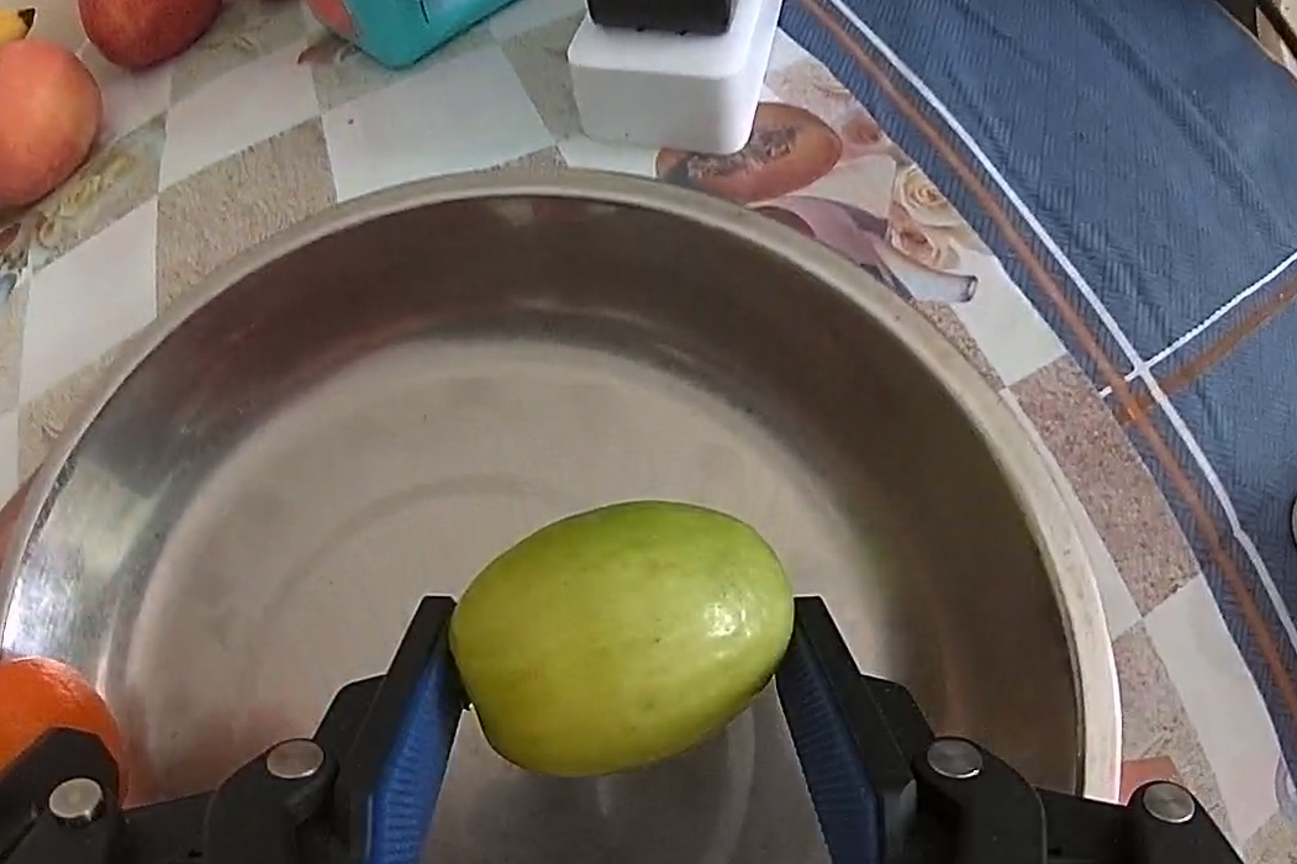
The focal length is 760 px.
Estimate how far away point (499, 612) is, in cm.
9.9
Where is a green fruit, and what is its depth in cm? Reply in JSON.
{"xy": [628, 628], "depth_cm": 9.4}
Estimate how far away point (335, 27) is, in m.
0.236
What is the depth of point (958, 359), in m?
0.128
